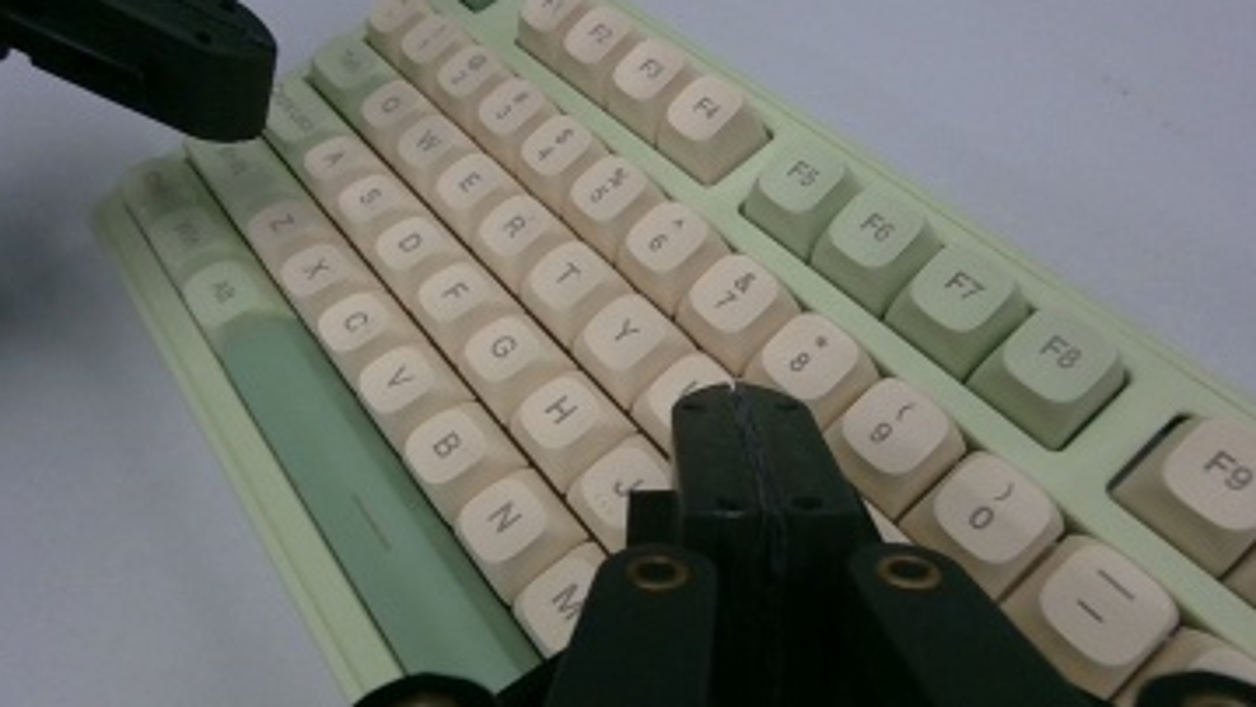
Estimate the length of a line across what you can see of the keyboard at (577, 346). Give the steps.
Physical size ≈ 22.0 cm
Endpoints: (144, 311), (1246, 400)
Size in the image = √((1246 - 144)² + (400 - 311)²) = 1106 px
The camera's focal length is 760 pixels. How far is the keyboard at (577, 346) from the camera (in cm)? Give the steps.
Distance = focal length · physical size / size in the image = 760 · 22.0 / 1106 = 15.1 cm
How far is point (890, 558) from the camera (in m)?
0.073
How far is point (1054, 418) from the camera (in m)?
0.119
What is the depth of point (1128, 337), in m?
0.129
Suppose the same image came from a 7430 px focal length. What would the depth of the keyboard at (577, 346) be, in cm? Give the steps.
Distance = focal length · physical size / size in the image = 7430 · 22.0 / 1106 = 147.8 cm
